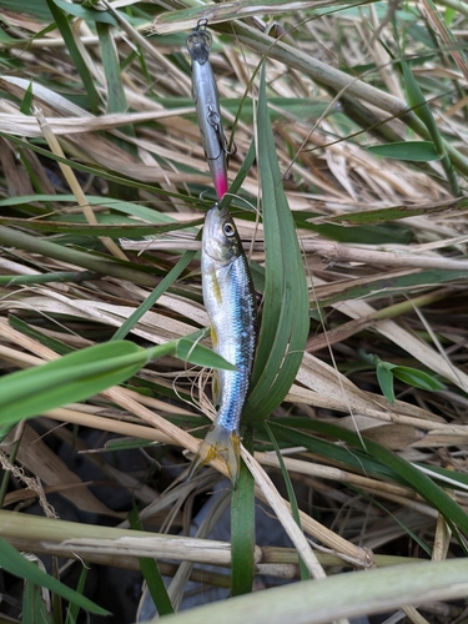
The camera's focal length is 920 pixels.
Q: How long is the broad green leaf at column 277, row 286, as best you can tell?
A: 0.150 m
